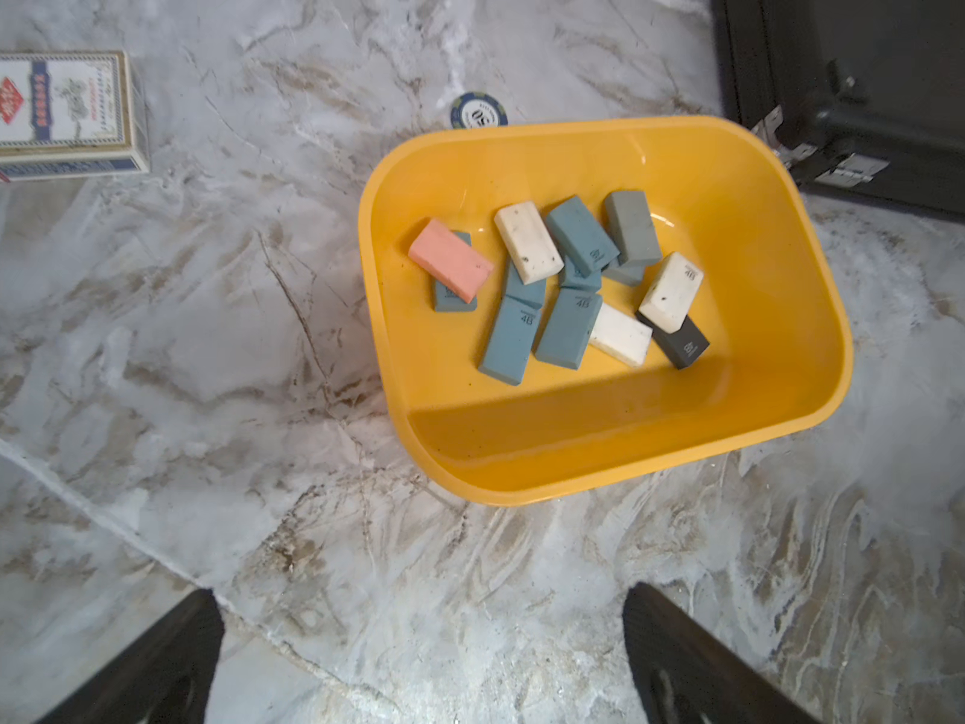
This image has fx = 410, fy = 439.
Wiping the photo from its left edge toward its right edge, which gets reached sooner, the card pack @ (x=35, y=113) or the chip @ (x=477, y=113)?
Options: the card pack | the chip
the card pack

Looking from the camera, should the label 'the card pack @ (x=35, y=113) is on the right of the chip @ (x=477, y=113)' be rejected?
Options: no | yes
yes

